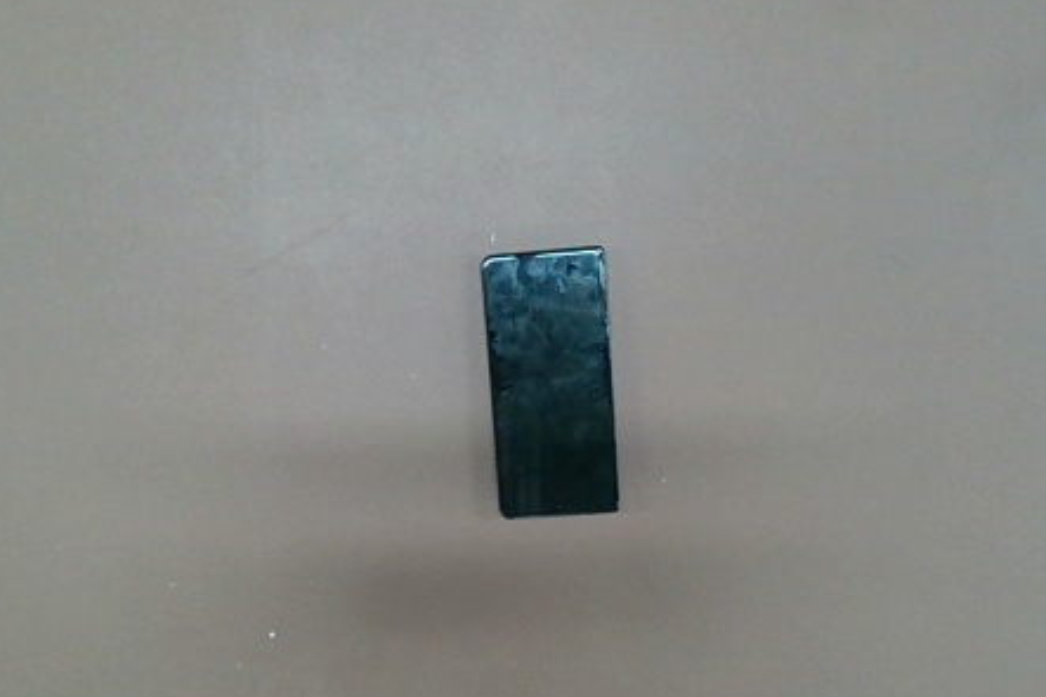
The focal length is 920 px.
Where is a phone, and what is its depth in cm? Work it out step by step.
Location: (544, 298)
Opposite edges: (542, 250), (560, 514)
Size in pixels = √((560 - 542)² + (514 - 250)²) = 265 px
Real size ≈ 15.6 cm
Distance from the camera = focal length · real size / size in pixels = 920 · 15.6 / 265 = 54.2 cm
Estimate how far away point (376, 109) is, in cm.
52.3
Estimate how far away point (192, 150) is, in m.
0.53
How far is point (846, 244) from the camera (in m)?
0.53
